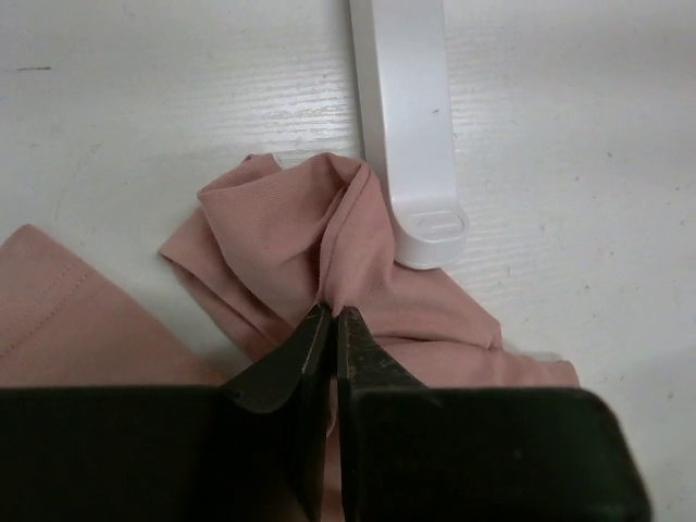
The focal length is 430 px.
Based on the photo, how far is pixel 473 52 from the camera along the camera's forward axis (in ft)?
0.584

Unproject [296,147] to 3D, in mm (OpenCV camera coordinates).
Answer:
(-21, -46, 164)

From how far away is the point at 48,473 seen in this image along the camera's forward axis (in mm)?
30

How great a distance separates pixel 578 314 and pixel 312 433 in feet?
0.533

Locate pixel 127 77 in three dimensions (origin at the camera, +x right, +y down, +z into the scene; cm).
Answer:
(-7.9, -6.7, 14.9)

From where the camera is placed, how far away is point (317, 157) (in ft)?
0.501

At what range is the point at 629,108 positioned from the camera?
199 millimetres

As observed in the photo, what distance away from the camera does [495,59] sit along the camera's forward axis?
180mm

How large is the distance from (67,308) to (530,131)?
197 millimetres

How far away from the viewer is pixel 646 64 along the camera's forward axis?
0.652 feet

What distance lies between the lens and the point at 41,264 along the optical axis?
14.4cm

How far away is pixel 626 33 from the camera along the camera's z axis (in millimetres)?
195

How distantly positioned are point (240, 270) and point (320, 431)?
0.064 m

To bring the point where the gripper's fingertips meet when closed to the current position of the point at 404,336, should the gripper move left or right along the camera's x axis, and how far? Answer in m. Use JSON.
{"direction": "right", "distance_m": 0.026}

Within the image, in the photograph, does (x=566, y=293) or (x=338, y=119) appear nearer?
(x=338, y=119)

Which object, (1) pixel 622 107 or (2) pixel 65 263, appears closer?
(2) pixel 65 263

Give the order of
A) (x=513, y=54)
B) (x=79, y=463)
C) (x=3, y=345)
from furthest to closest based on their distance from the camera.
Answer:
(x=513, y=54) > (x=3, y=345) > (x=79, y=463)

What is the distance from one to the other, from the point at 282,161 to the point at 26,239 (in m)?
0.092

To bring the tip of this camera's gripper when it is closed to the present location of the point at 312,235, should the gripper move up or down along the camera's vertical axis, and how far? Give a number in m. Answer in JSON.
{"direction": "up", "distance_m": 0.027}

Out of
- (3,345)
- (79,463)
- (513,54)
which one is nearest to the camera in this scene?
(79,463)

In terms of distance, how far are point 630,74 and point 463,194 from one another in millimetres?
102

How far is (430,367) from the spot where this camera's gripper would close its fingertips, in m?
0.043

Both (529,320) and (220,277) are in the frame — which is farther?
(529,320)

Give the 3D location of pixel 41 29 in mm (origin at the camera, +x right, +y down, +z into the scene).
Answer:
(-104, -80, 141)

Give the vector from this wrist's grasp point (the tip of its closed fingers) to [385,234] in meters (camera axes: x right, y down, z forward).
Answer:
(0.018, -0.028, 0.000)

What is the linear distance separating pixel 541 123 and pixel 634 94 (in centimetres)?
5.3

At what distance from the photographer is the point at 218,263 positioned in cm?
15.3
